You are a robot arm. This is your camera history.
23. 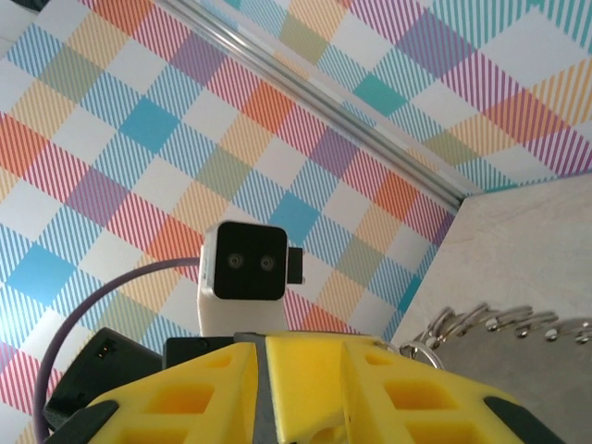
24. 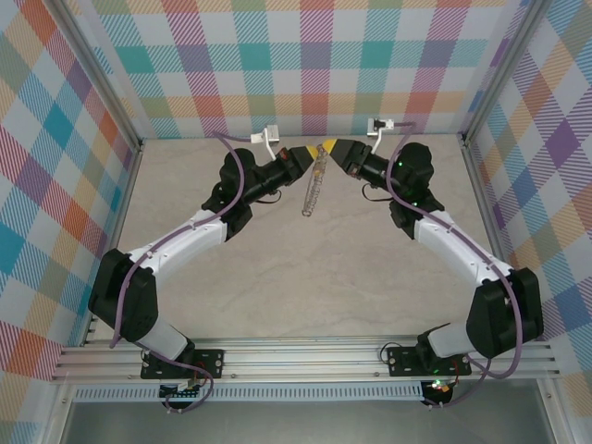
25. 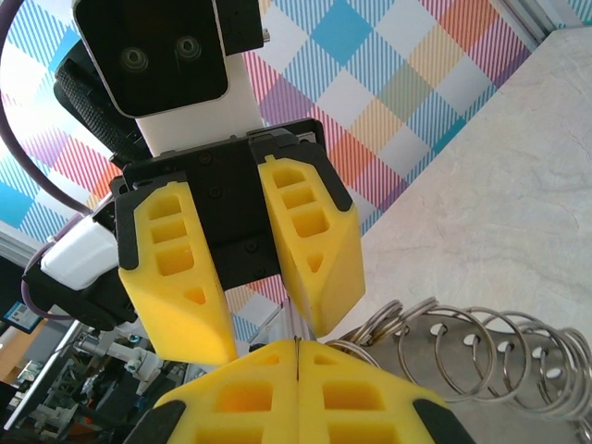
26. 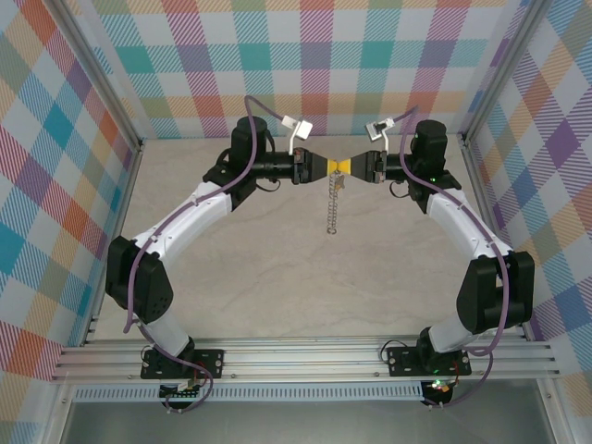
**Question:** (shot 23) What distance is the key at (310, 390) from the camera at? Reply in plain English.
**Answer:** It's about 11.4 centimeters away.

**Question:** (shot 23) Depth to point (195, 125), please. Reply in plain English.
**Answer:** It's about 74.9 centimeters away.

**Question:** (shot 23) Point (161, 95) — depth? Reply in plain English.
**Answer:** The depth is 73.8 centimeters.

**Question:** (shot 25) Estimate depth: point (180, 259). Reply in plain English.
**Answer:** Roughly 11.1 centimeters from the viewpoint.

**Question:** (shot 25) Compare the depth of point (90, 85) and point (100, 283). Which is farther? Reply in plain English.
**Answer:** The more distant is point (100, 283).

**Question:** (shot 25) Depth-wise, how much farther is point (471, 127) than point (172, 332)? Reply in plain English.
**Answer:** 58.5 centimeters farther.

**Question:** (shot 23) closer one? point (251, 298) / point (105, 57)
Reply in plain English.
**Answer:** Point (251, 298) is nearer.

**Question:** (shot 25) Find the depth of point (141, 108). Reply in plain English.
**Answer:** Roughly 13.5 centimeters.

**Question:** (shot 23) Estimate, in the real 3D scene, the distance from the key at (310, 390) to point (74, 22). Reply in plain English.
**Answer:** I'd say 86.1 centimeters.

